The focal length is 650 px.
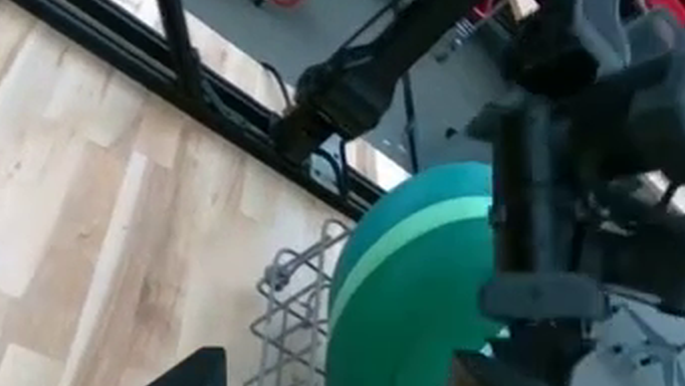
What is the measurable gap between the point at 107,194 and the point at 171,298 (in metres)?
0.112

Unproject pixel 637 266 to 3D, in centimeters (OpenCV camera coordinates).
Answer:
(16.2, 4.1, 37.1)

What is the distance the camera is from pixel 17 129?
0.539m

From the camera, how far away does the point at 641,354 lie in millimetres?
3550

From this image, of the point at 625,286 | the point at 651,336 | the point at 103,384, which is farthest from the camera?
the point at 651,336

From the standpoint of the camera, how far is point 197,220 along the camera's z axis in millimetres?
636

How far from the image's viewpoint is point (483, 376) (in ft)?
0.303

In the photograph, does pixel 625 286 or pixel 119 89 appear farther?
pixel 119 89

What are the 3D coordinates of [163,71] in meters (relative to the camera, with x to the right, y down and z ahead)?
(-0.196, -0.131, 0.705)

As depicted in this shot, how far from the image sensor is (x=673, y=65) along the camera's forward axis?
13.59 inches

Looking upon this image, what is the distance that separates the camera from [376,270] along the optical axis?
0.493m

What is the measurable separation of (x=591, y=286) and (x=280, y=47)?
2455 mm

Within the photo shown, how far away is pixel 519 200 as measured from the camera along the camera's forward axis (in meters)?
0.381

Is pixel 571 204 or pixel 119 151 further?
pixel 119 151

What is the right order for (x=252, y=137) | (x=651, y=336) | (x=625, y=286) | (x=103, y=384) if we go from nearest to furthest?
(x=625, y=286) < (x=103, y=384) < (x=252, y=137) < (x=651, y=336)

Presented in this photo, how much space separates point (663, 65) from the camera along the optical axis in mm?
350

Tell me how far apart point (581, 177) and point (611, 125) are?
0.104 ft

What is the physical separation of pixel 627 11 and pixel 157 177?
420 millimetres

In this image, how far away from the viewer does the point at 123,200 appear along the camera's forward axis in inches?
22.85

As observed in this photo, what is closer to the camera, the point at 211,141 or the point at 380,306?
the point at 380,306

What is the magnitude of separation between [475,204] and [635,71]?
0.158m

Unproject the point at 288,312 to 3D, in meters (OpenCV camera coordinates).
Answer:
(-0.055, 0.121, 0.642)

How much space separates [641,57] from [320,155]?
45.8 centimetres
